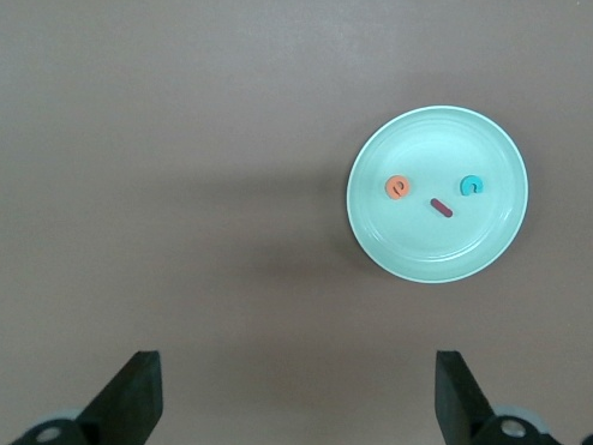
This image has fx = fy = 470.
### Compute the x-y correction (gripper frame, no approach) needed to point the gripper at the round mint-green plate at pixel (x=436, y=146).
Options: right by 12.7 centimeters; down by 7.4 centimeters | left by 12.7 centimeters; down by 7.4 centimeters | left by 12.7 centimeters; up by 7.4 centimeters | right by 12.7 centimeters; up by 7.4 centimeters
right by 12.7 centimeters; up by 7.4 centimeters

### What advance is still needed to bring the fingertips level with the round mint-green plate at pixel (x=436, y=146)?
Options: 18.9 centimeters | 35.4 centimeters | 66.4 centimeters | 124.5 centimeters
35.4 centimeters

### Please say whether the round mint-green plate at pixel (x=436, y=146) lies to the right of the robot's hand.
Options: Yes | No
Yes

